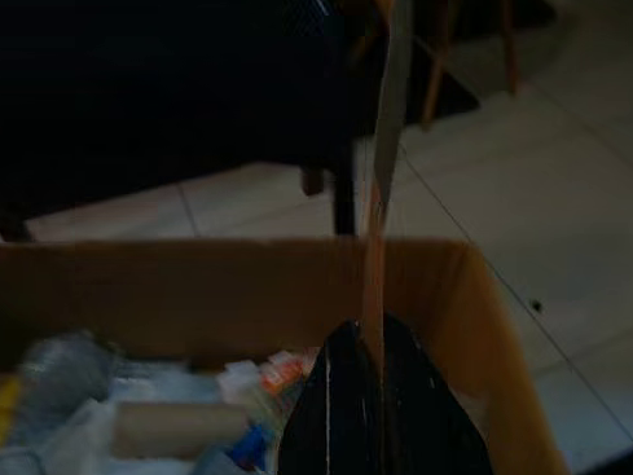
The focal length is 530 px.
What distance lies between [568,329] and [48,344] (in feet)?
2.94

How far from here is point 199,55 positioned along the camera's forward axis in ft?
1.36

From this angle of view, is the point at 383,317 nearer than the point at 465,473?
No

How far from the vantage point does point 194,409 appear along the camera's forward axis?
381 millimetres

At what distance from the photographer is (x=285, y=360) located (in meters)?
0.45

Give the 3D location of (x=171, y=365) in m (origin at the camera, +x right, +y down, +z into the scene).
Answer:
(-0.126, 0.111, 0.457)

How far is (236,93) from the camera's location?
427 mm

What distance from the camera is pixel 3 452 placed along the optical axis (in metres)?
0.38

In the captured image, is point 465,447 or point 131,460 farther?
point 131,460

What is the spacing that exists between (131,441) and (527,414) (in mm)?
256

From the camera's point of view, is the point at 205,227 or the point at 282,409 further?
the point at 205,227

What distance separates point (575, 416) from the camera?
88.3cm

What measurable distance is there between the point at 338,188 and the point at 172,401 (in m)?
0.23

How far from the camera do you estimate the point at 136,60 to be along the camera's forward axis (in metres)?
0.41

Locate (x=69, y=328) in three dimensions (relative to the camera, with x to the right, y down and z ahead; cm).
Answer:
(-20.1, 7.4, 43.0)

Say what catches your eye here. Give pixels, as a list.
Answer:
- thin orange strip (377, 162)

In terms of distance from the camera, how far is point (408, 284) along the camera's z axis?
414 mm

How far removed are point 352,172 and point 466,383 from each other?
0.655 feet
